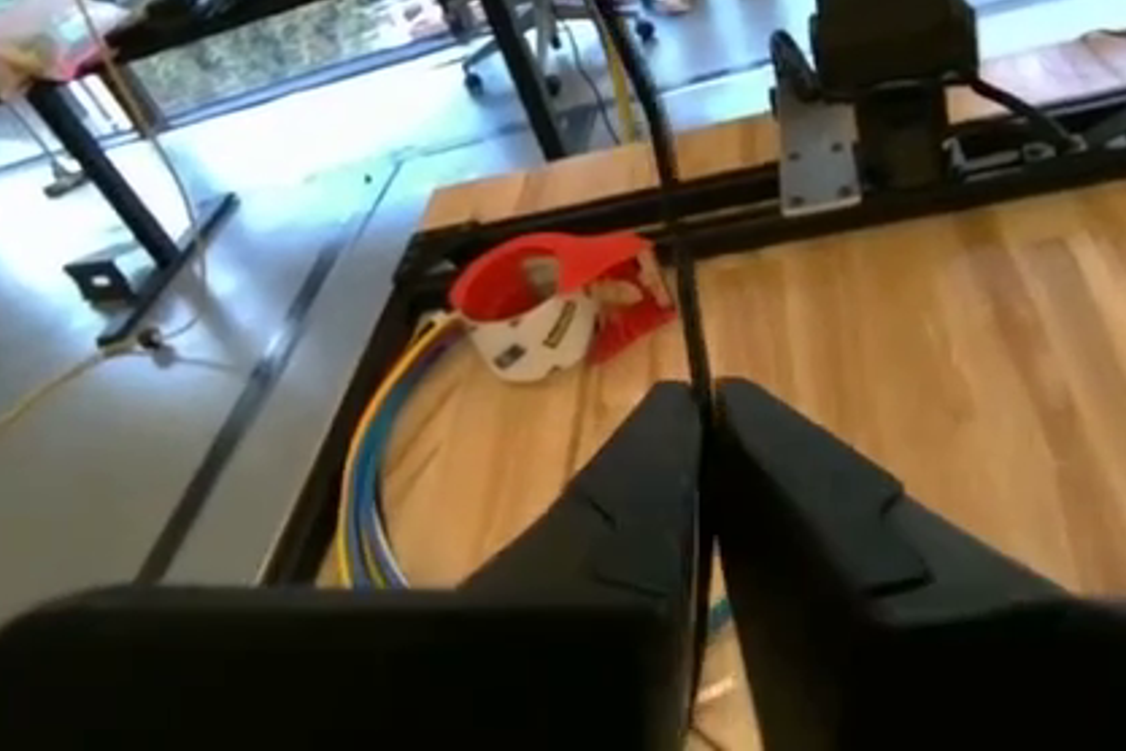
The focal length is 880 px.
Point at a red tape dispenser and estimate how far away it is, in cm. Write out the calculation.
Location: (557, 295)
Endpoints: (470, 332), (655, 263)
Apparent size = √((655 - 470)² + (332 - 263)²) = 197 px
Actual size ≈ 12.1 cm
Depth = focal length · actual size / apparent size = 880 · 12.1 / 197 = 54.1 cm
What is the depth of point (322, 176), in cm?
301.9
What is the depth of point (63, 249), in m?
3.206
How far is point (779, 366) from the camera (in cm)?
49.7
